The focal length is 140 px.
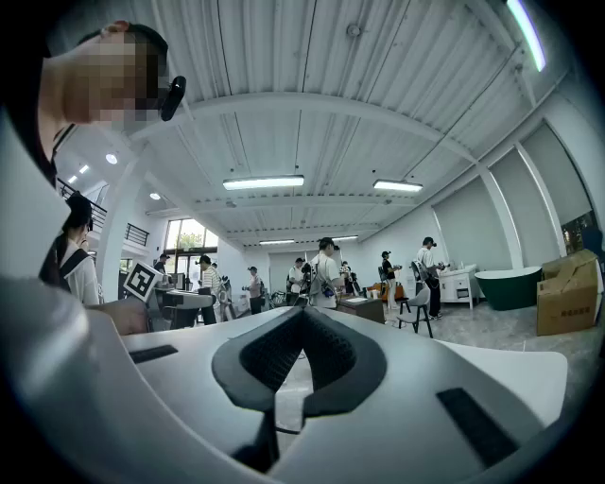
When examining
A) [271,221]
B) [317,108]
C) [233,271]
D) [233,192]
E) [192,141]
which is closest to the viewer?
[317,108]

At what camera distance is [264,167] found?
7.036 ft

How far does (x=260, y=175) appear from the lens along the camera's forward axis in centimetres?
229.6

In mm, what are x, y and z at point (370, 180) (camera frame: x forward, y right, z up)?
(2655, 1355, 1145)

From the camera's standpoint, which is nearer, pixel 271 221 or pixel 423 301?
pixel 423 301

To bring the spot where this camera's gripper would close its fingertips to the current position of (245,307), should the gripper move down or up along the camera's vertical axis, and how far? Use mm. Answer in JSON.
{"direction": "down", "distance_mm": 2847}

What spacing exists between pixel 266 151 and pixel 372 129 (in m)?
1.52

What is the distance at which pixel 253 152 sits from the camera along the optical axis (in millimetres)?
1826

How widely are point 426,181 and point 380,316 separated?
318.0 centimetres

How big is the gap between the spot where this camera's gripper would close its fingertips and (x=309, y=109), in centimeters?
172.3

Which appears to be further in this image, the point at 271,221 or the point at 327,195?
the point at 271,221

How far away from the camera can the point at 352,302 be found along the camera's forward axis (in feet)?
7.21

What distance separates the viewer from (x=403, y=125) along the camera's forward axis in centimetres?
130.0

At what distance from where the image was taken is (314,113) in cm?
137.1

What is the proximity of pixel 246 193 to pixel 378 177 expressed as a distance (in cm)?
268.1

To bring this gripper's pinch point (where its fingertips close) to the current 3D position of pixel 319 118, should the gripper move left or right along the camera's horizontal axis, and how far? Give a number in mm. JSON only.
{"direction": "right", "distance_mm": 208}

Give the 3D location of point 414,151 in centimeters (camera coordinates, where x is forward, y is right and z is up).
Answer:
(187.0, 189.2, 144.3)

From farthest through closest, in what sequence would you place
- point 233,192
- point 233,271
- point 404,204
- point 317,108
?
1. point 233,271
2. point 404,204
3. point 233,192
4. point 317,108

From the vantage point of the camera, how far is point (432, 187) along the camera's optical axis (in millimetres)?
2782

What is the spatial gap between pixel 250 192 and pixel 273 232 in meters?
2.29

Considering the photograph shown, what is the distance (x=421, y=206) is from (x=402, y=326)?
3.28 metres

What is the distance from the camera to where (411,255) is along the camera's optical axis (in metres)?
3.86

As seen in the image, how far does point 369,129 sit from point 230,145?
1884mm

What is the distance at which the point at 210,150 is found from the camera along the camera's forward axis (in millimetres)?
1629

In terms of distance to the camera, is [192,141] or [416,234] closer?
[192,141]

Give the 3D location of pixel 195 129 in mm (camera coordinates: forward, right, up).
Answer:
(1269, -1327, 1310)

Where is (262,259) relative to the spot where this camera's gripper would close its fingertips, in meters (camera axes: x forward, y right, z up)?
(5.734, -1.706, -0.912)
